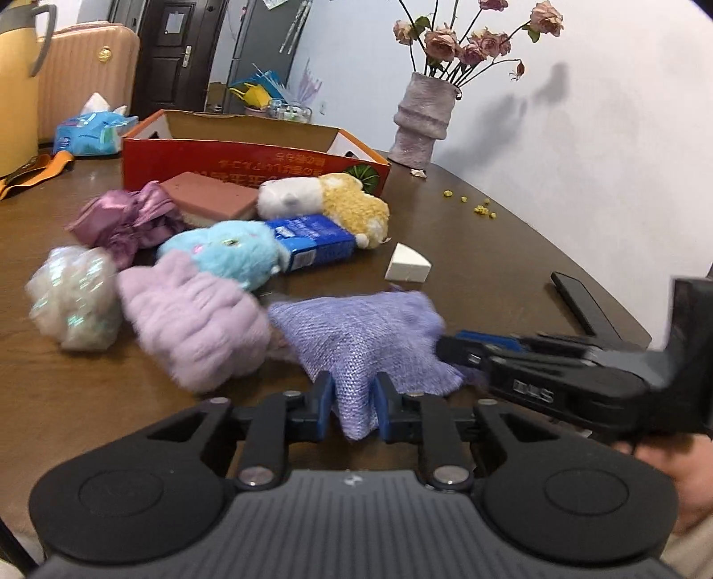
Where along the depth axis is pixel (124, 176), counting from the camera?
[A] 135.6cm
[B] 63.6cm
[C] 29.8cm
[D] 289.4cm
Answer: [C]
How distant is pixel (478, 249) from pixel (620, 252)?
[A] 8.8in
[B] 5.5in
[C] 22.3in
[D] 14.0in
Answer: [D]
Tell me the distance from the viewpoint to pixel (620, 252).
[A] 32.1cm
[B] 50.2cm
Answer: [B]
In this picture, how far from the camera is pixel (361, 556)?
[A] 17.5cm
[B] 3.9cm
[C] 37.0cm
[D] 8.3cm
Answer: [B]
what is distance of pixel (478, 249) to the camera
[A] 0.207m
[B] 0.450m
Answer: [B]
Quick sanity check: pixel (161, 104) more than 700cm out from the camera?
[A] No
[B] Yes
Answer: [A]
